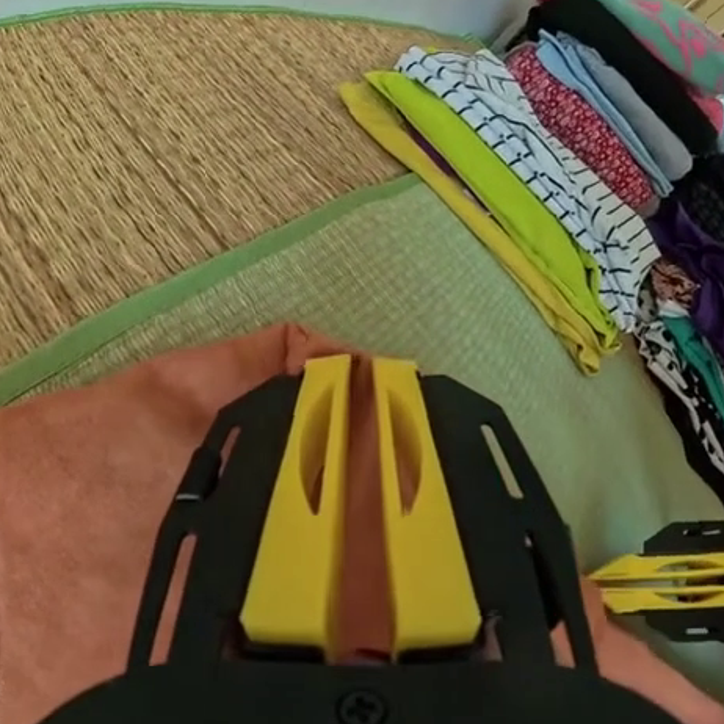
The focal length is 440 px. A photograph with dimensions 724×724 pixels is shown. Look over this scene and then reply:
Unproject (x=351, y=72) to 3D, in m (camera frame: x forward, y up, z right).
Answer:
(0.481, 0.359, -0.013)

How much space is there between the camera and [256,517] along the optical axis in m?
0.078

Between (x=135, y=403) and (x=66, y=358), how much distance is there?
5.0 cm

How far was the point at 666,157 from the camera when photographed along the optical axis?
71.0cm

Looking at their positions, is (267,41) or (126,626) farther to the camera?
(267,41)

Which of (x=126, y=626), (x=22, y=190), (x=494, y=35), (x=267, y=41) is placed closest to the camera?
(x=126, y=626)

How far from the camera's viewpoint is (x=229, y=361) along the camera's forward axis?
210mm

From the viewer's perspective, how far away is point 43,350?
17.8 cm

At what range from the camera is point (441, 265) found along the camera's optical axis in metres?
0.376

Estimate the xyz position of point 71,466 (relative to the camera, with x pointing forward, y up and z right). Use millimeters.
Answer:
(148, -40, -115)

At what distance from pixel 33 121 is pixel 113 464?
23.6 centimetres

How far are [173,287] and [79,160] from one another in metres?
0.112

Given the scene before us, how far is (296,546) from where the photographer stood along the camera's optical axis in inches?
2.89

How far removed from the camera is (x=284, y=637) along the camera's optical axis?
2.36 inches

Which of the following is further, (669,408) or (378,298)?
(669,408)

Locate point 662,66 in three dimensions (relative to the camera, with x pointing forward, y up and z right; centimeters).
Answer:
(60.9, 56.7, 56.7)

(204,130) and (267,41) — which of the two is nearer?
(204,130)

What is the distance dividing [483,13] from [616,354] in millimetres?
859

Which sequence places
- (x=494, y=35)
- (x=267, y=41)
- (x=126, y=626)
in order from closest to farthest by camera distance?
(x=126, y=626) < (x=267, y=41) < (x=494, y=35)

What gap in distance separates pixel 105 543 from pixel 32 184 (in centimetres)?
20.5

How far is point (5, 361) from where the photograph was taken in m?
0.166

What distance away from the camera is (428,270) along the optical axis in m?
0.363

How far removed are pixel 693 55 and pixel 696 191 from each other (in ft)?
0.934
